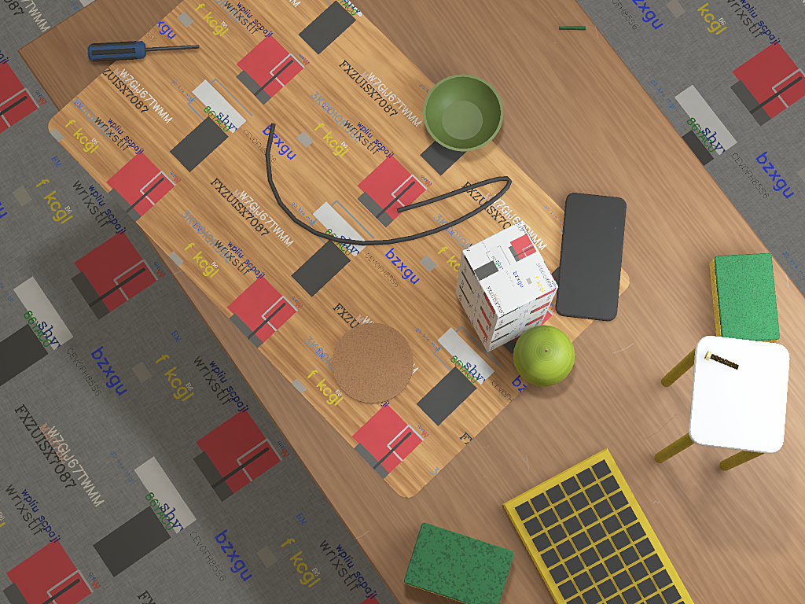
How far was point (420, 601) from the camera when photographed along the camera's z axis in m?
1.707

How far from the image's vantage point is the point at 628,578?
1.694 metres

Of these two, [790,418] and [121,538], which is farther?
[121,538]

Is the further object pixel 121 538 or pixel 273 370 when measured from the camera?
pixel 121 538

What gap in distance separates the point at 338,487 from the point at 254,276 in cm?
25.5

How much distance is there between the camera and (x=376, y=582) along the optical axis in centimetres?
260.0

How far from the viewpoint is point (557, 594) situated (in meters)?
1.694

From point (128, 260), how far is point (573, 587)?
1263mm

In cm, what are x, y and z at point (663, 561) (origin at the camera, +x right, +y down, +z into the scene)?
(28.0, 27.9, 170.0)

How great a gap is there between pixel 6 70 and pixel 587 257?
1394 millimetres

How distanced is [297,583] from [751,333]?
3.669 feet

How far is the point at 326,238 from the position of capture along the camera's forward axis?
5.841 ft

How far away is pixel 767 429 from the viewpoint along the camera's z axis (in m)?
1.504

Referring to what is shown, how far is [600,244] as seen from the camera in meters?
1.773

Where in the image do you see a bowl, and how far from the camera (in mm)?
(463, 112), 1808 mm

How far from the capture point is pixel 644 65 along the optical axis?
9.094ft

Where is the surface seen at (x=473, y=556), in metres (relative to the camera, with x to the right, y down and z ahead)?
(0.075, 0.269, 1.676)

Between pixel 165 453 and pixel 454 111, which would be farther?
pixel 165 453

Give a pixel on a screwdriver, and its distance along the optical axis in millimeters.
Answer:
[126, 50], 1806 millimeters
